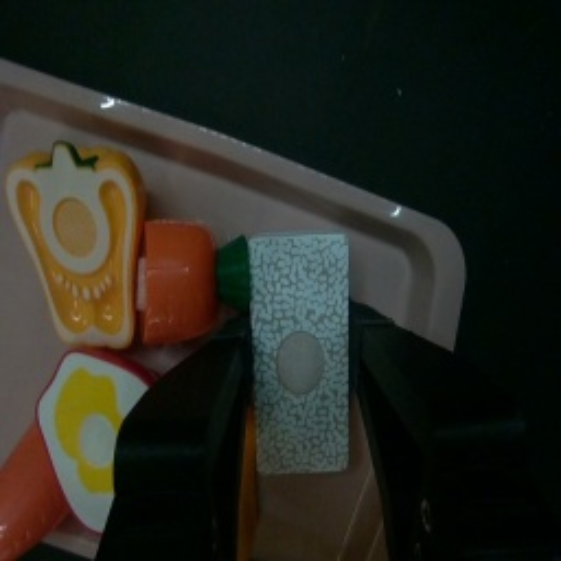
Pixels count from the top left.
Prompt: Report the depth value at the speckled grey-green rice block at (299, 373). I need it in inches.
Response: 5.1 inches

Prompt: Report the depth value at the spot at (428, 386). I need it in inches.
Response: 3.2 inches

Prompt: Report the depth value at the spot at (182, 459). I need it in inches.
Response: 2.8 inches

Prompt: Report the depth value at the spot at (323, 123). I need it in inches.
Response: 5.8 inches

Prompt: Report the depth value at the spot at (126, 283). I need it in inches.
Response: 5.2 inches

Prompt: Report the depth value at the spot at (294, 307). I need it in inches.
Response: 5.0 inches

